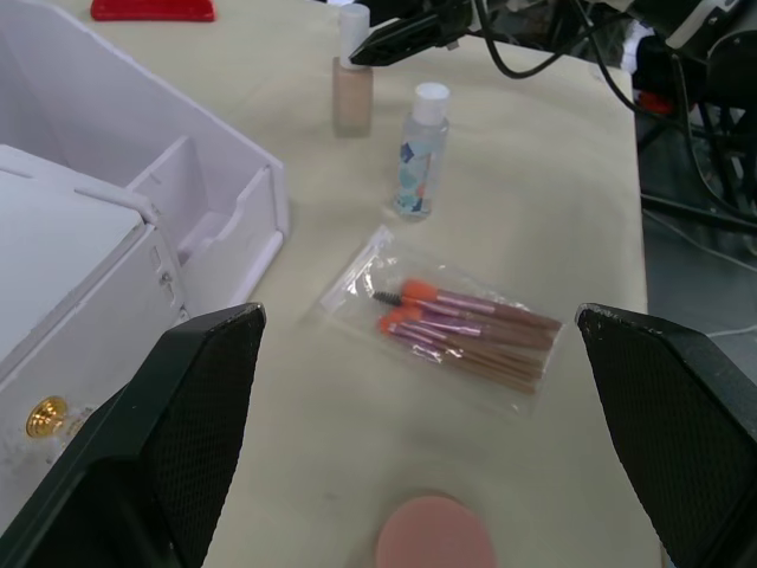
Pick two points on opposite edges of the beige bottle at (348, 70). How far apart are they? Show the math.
Physical size: about 3.4 cm
Opposite edges: (332, 70), (371, 70)
Apparent size = 371 - 332 = 39 px
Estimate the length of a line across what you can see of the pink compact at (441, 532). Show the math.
Physical size: about 5.0 cm
Opposite edges: (381, 532), (486, 532)
Apparent size = 486 - 381 = 105 px
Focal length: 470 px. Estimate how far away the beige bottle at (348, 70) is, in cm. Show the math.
Depth = focal length * physical size / apparent size = 470 * 3.4 / 39 = 41.0 cm
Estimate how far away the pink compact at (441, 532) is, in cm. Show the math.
Depth = focal length * physical size / apparent size = 470 * 5.0 / 105 = 22.4 cm
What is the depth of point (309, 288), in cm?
33.2
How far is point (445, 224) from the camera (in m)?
0.39
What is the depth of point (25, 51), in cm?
28.4
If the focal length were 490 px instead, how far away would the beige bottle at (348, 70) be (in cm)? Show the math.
Depth = focal length * physical size / apparent size = 490 * 3.4 / 39 = 42.7 cm
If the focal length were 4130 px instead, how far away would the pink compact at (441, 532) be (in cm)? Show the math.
Depth = focal length * physical size / apparent size = 4130 * 5.0 / 105 = 196.7 cm
